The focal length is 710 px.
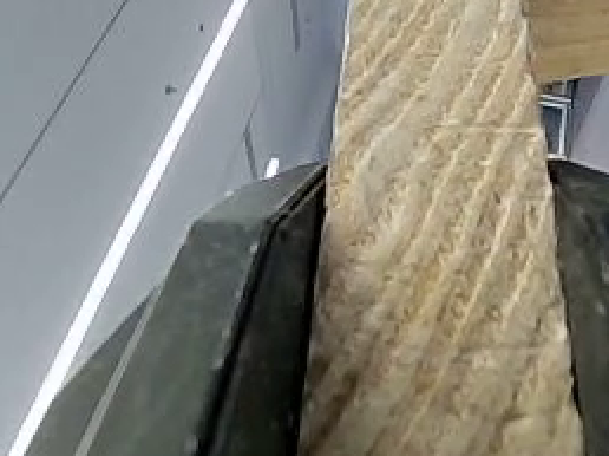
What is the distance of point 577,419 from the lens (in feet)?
0.228

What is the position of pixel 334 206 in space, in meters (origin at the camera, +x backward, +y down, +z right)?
(-0.083, -0.002, 0.003)

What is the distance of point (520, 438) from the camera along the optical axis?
69 mm

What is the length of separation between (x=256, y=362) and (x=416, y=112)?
0.039 m

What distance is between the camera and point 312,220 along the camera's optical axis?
0.082 m

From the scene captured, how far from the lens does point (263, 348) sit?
0.068 meters

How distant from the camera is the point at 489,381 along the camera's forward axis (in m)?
0.072

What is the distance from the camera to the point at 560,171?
82 mm

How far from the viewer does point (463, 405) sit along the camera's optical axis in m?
0.072

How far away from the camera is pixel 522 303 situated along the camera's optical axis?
7.5 cm

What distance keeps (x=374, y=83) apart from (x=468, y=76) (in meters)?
0.013

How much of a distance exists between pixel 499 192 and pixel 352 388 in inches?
1.06

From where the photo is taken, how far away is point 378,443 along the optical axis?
7.2 cm

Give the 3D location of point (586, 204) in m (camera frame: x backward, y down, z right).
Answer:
(-0.073, -0.002, 0.030)

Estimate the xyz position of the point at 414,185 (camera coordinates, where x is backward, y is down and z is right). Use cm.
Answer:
(-8.3, -0.5, 1.3)
